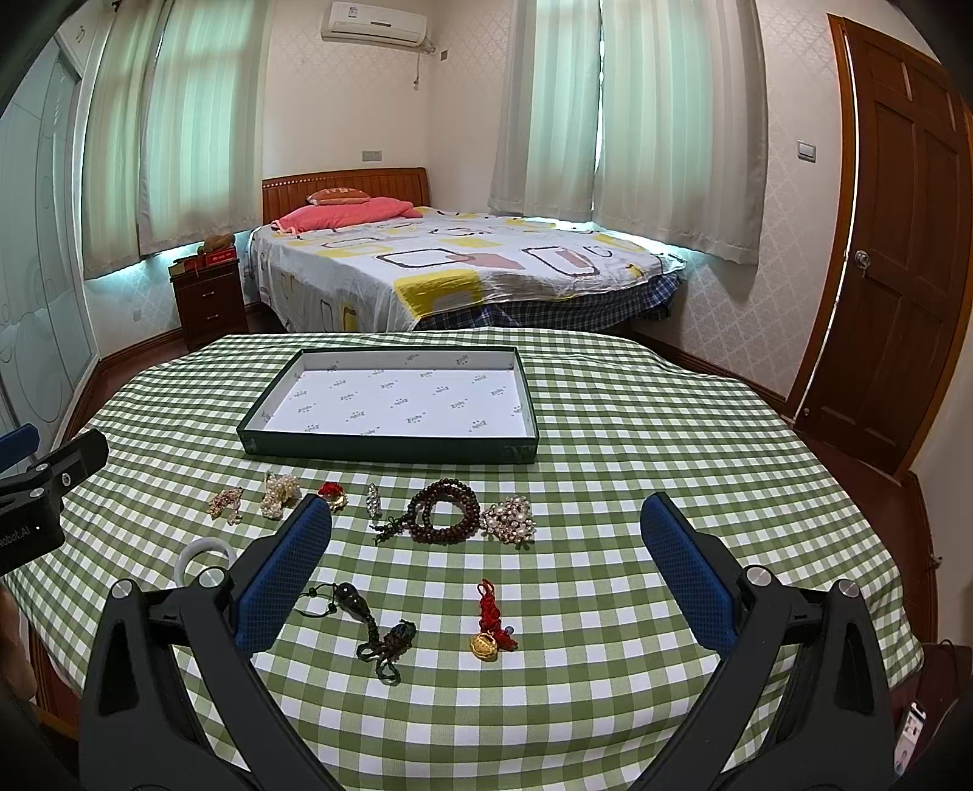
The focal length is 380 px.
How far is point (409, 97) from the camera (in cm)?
232.8
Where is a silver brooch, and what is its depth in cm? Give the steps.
Pixel: (508, 520)
Edges: (482, 529), (531, 516)
Apparent span = √((531 − 482)² + (529 − 516)²) = 51 px
True span ≈ 4.4 cm
Distance = focal length × true span / apparent span = 380 × 4.4 / 51 = 32.8 cm
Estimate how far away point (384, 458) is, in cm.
37.0
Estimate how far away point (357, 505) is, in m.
0.32
